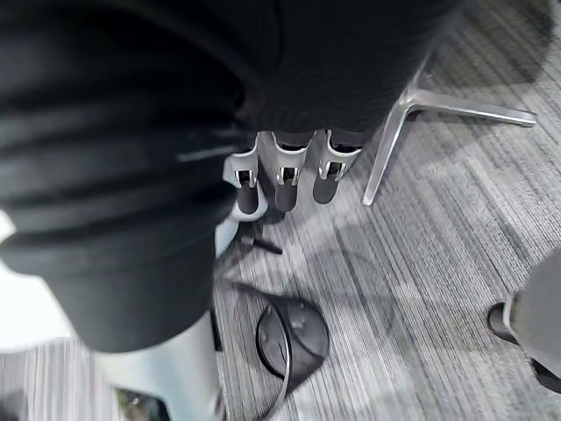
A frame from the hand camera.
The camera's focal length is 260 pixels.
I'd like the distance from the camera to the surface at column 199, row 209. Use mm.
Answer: 55 millimetres
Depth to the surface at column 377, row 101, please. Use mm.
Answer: 63 millimetres
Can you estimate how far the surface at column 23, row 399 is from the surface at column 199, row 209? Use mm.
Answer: 1518 millimetres
